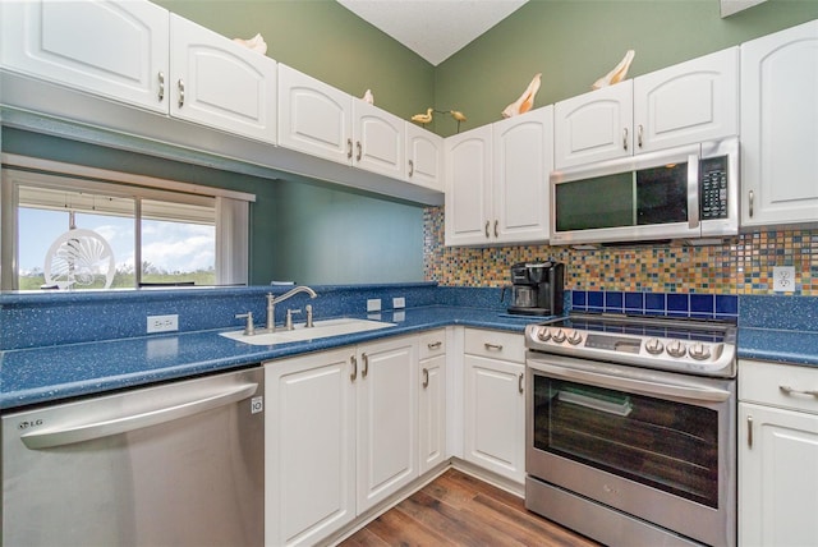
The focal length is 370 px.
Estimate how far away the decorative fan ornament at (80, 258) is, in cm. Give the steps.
Edges: (43, 262), (115, 262)
Physical size ≈ 34.5 cm
Apparent size = 115 - 43 = 72 px
Distance = focal length · physical size / apparent size = 370 · 34.5 / 72 = 177.3 cm
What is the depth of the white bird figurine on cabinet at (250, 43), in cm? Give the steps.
Edges: (233, 39), (266, 54)
Physical size ≈ 17.8 cm
Apparent size = √((266 - 233)² + (54 - 39)²) = 36 px
Distance = focal length · physical size / apparent size = 370 · 17.8 / 36 = 182.9 cm
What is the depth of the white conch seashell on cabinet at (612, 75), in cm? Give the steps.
Edges: (593, 89), (634, 50)
Physical size ≈ 30.7 cm
Apparent size = √((634 - 593)² + (89 - 50)²) = 57 px
Distance = focal length · physical size / apparent size = 370 · 30.7 / 57 = 199.3 cm
